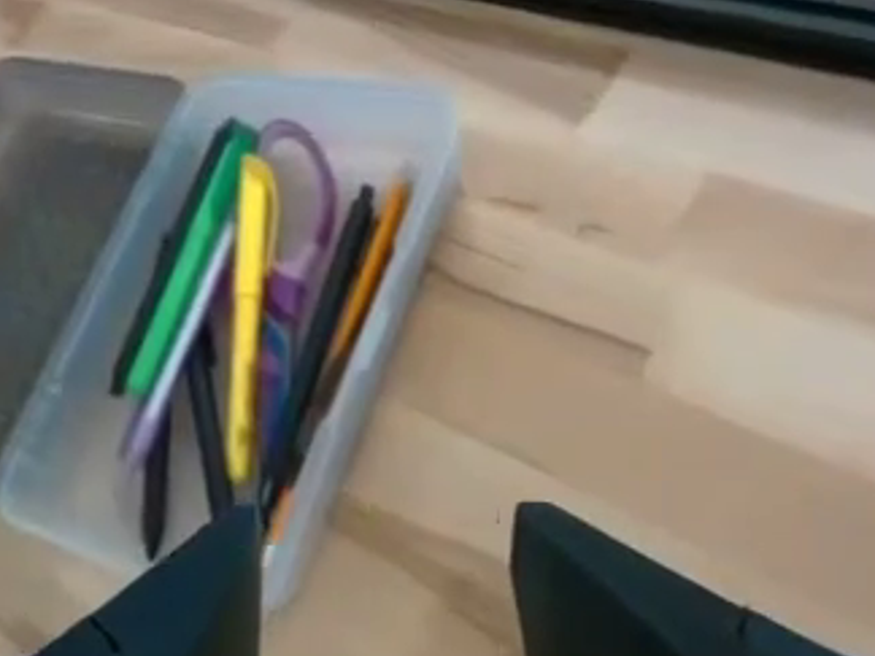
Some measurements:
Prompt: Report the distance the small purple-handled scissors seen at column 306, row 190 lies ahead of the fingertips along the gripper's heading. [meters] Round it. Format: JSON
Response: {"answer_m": 0.30}

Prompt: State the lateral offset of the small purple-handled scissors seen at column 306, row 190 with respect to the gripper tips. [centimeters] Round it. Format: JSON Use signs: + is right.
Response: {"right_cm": -2}

